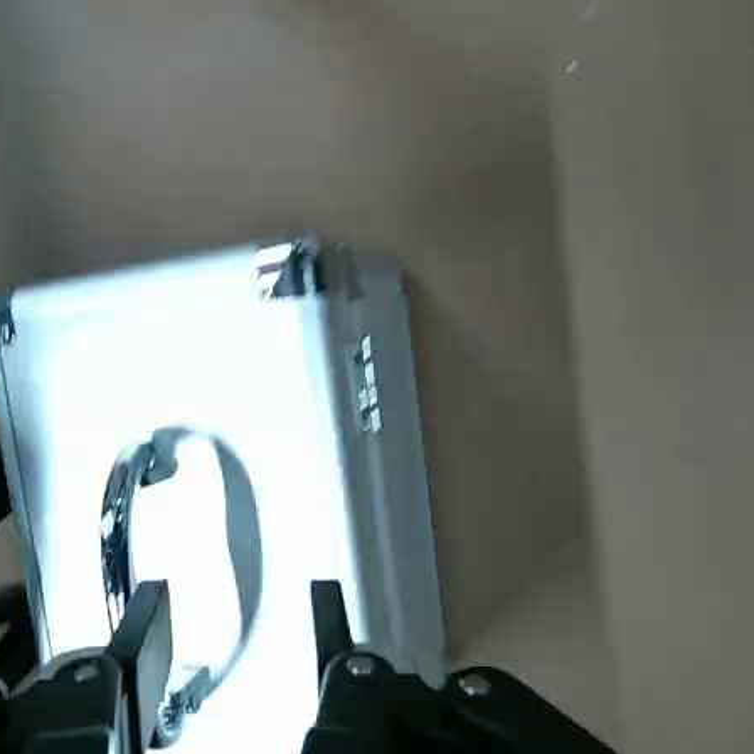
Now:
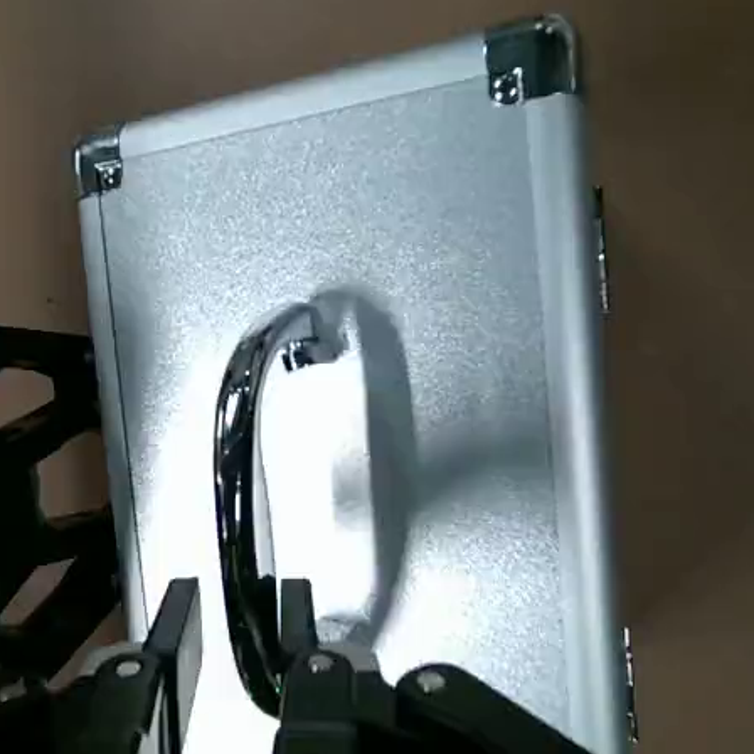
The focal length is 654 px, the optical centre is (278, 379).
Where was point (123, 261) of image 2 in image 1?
[20, 397]
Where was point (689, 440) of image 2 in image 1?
[508, 487]
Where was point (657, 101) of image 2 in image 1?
[466, 215]
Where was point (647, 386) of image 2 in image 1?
[473, 444]
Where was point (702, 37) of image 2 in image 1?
[495, 166]
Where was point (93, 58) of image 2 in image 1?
[15, 167]
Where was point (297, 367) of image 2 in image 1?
[147, 482]
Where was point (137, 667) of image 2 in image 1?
on the gripper
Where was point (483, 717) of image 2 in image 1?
on the gripper
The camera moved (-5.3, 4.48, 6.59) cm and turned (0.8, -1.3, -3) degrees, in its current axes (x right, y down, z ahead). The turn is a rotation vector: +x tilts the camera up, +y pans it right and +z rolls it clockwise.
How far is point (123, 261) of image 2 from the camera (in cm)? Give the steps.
In image 1: (20, 397)
Lens distortion: small
With the camera's turn undone = (20, 397) rotated by (-0.8, 1.3, 3) degrees = (36, 393)
Shift in y = 393 - 261 = 132 px
Pixels from centre = 393 - 379 = 14 px
Depth = (focal length × move down - pixels from centre × move ahead) / shift = (654 × 4.48 - 14 × 6.59) / 132 = (2929.92 - 92.26) / 132 = 2837.66 / 132 = 21.5 cm
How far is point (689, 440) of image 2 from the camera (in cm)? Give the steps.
In image 1: (508, 487)
Lens distortion: small
With the camera's turn undone = (508, 487) rotated by (-0.8, 1.3, 3) degrees = (519, 510)
Shift in x = 519 - 689 = -170 px
Pixels from centre = 519 - 278 = 241 px
Depth = (focal length × move right - pixels from centre × move ahead) / shift = (654 × (-5.3) - 241 × 6.59) / (-170) = (-3466.2 - 1588.19) / (-170) = -5054.39 / (-170) = 29.7 cm
